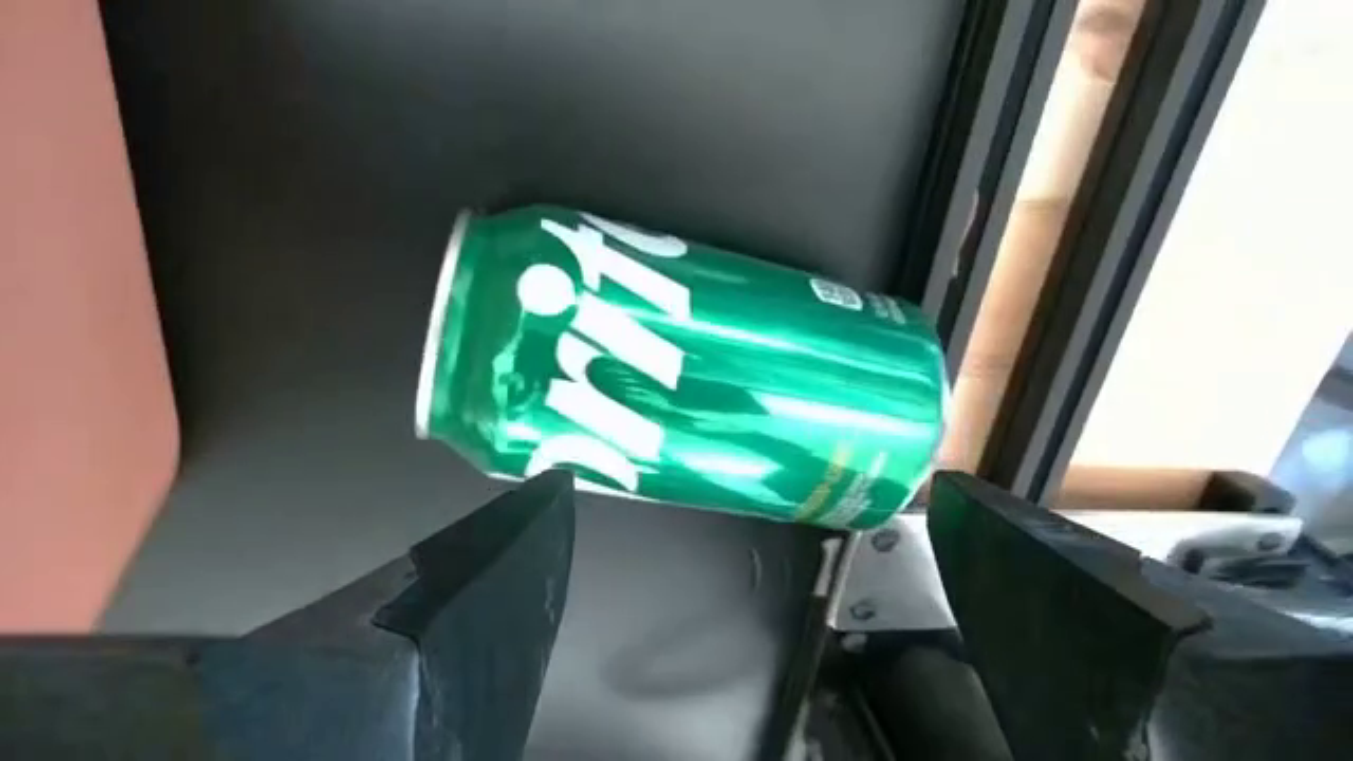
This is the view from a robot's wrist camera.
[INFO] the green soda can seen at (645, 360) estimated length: 12 cm.
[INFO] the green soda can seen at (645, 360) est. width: 6 cm.
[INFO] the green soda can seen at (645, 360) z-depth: 15 cm.
